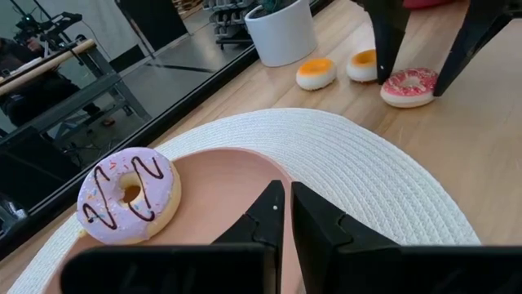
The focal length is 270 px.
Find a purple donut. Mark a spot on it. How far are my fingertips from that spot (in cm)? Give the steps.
Where the fingertips would meet: pixel (287, 196), depth ≈ 11.0 cm
Purple donut: pixel (127, 194), depth ≈ 22.5 cm
Ahead = object depth - fingertip depth = 22.5 - 11.0 = 11.5 cm
Right of the fingertips ≈ -12.6 cm
Down from the fingertips ≈ 1.9 cm
Total distance = sqrt(ahead^2 + right^2 + down^2) = sqrt(11.5^2 + (-12.6)^2 + 1.9^2) = 17.2 cm
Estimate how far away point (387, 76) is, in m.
0.25
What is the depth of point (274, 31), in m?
0.37
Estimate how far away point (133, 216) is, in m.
0.20
